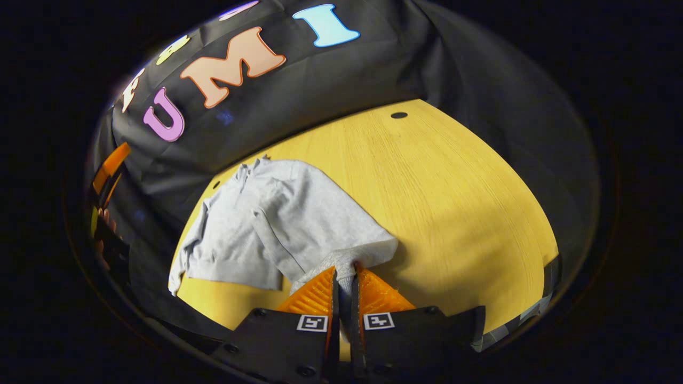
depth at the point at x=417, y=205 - 10.0in
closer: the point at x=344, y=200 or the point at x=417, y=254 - the point at x=417, y=254
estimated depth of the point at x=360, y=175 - 13.7in
